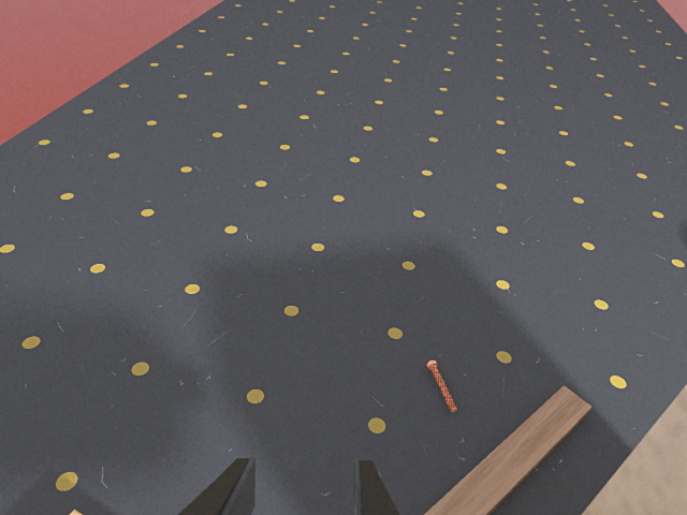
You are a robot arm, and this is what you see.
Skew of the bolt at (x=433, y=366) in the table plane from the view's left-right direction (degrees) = 75
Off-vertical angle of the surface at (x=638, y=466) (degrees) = 0
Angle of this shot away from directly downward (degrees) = 50
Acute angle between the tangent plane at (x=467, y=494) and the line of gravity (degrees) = 90
